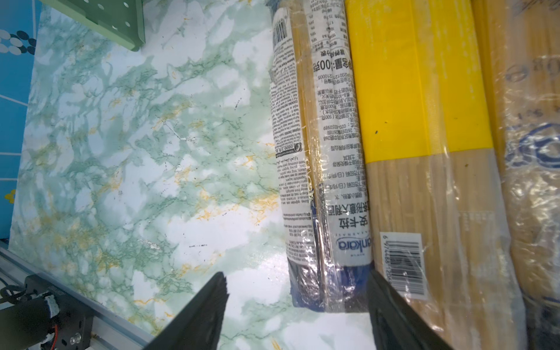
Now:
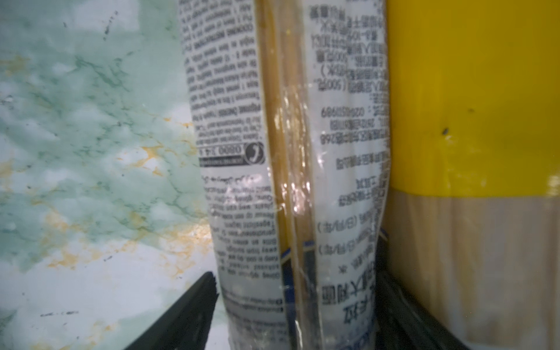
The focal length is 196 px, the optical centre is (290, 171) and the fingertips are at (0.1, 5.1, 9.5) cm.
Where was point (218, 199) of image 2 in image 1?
[283, 169]
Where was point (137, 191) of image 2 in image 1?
[241, 178]
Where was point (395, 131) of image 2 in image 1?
[362, 135]
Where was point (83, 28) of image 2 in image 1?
[227, 106]
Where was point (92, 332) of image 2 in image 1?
[211, 257]
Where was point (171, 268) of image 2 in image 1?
[254, 219]
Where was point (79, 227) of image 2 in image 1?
[213, 198]
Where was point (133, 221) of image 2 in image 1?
[238, 194]
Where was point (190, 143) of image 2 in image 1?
[268, 152]
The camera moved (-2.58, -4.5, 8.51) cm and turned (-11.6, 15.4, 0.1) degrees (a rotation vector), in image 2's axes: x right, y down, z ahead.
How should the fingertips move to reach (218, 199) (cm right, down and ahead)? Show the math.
Same point in image 1: (283, 169)
Lens distortion: small
Without the rotation = (283, 169) rotated by (11.6, -15.4, -0.1) degrees = (227, 127)
Parallax in y = 127 - 199 = -72 px
Pixels from centre = 127 - 171 = -44 px
Depth = (focal length * move down - pixels from centre * move ahead) / parallax = (196 * (-4.5) - (-44) * 8.51) / (-72) = (-882 - (-374.44)) / (-72) = -507.56 / (-72) = 7.0 cm
Right of the camera = (x - centre x) * depth / focal length = (218 - 290) * 7.0 / 196 = -2.6 cm
Down from the camera = (y - centre y) * depth / focal length = (199 - 171) * 7.0 / 196 = 1.0 cm
From the fingertips = (right, down, depth) - fingertips = (-2.6, 1.0, 7.0) - (0.1, 5.1, 9.5) = (-2.7, -4.1, -2.5) cm
Between the fingers? no
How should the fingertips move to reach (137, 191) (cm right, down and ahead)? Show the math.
Same point in image 1: (241, 178)
Lens distortion: small
Without the rotation = (241, 178) rotated by (11.6, -15.4, -0.1) degrees = (178, 136)
Parallax in y = 136 - 191 = -55 px
Pixels from centre = 136 - 171 = -35 px
Depth = (focal length * move down - pixels from centre * move ahead) / parallax = (196 * (-4.5) - (-35) * 8.51) / (-55) = (-882 - (-297.85)) / (-55) = -584.15 / (-55) = 10.6 cm
Right of the camera = (x - centre x) * depth / focal length = (137 - 290) * 10.6 / 196 = -8.3 cm
Down from the camera = (y - centre y) * depth / focal length = (191 - 171) * 10.6 / 196 = 1.1 cm
From the fingertips = (right, down, depth) - fingertips = (-8.3, 1.1, 10.6) - (0.1, 5.1, 9.5) = (-8.4, -4.0, 1.1) cm
Between the fingers? no
